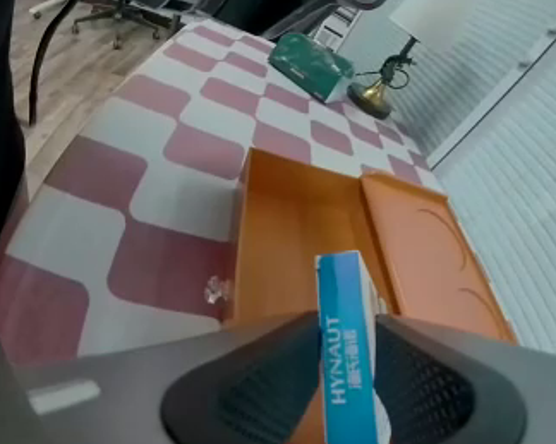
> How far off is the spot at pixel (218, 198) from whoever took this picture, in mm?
256 mm
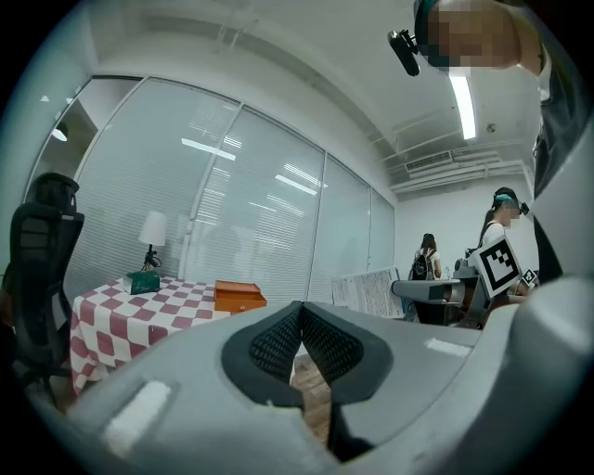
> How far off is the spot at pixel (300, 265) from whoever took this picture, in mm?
1302 mm
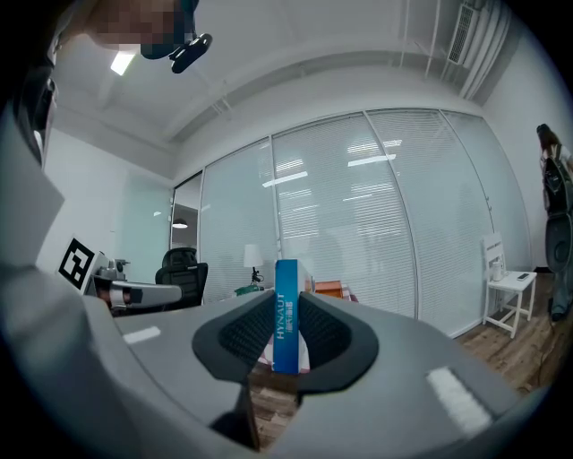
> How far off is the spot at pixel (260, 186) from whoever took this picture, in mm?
1323 mm
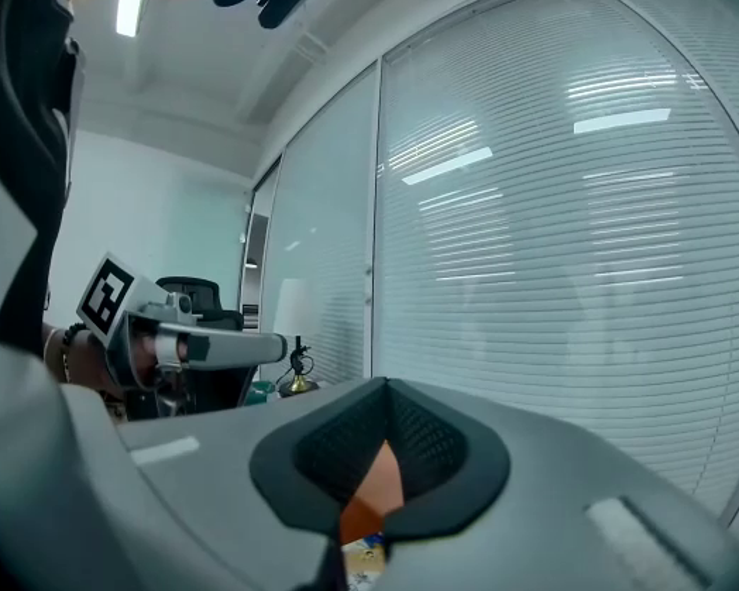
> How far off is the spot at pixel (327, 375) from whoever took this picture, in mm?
840 mm
